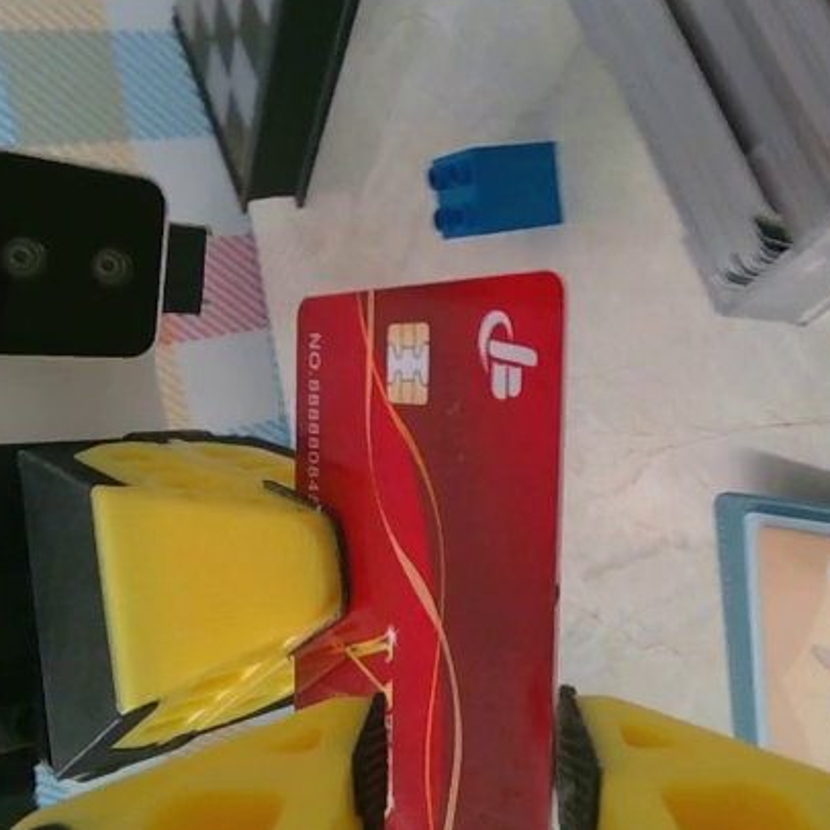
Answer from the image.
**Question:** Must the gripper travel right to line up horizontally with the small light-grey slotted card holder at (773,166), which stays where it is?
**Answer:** Yes

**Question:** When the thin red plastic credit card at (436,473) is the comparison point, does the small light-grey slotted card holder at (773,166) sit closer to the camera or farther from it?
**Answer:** Farther

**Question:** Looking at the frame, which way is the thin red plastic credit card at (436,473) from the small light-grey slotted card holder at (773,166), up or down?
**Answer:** Down

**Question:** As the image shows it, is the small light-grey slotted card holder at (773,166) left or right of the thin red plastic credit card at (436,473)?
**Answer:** Right

